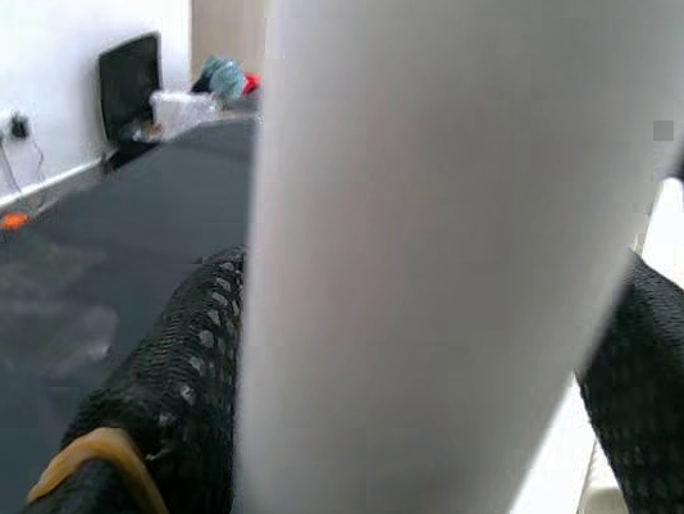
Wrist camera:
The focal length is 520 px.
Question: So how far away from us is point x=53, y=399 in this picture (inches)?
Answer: about 10.0 in

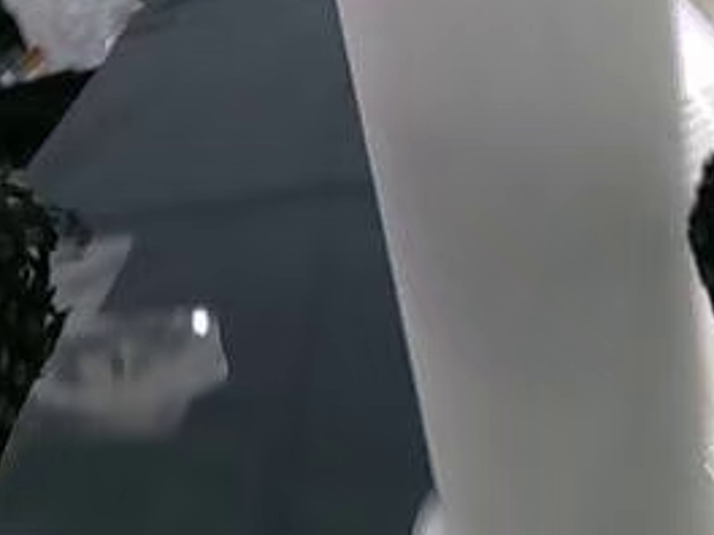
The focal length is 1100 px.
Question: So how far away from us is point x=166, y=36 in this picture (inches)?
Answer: about 20.5 in

